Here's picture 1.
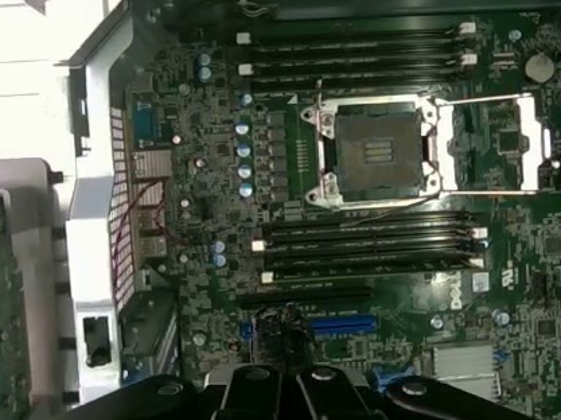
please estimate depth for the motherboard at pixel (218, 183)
about 35.7 cm
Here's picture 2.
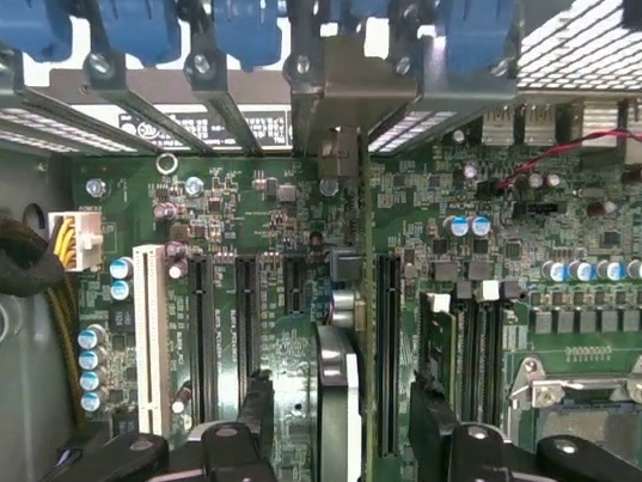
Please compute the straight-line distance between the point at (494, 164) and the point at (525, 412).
about 11.5 cm
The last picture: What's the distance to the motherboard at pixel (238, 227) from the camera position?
about 20.6 cm
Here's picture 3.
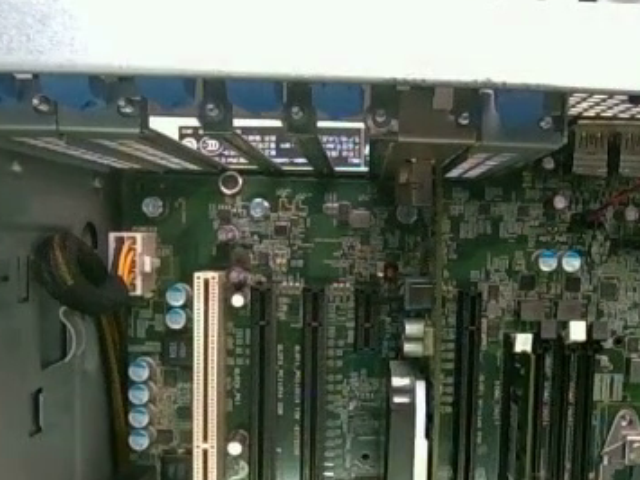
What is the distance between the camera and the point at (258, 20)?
about 13.5 cm
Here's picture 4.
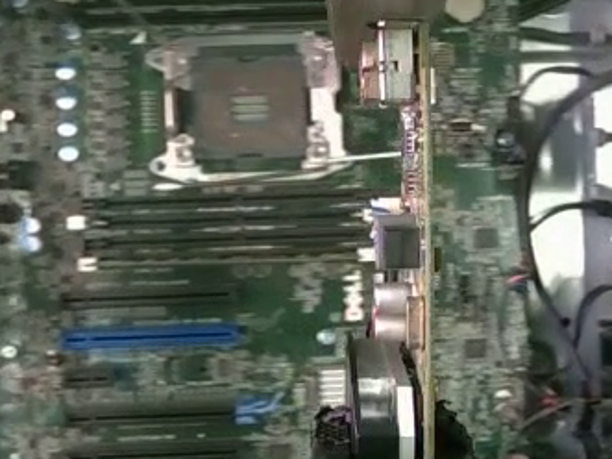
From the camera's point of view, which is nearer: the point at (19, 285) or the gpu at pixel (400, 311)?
the gpu at pixel (400, 311)
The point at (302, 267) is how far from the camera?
about 38.3 cm
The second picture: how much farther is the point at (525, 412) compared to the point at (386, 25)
about 12.2 cm
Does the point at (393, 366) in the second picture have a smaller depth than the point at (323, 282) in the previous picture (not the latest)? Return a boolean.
true
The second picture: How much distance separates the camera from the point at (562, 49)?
about 13.0 cm
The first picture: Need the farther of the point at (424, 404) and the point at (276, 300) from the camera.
the point at (276, 300)
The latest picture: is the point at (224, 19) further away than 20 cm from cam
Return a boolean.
true
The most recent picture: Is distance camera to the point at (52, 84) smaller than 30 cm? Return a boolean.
false
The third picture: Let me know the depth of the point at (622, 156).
about 26.3 cm
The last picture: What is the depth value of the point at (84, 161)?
about 38.5 cm
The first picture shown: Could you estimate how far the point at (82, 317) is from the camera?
about 21.0 cm
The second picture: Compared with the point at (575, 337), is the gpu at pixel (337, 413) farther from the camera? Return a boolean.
false
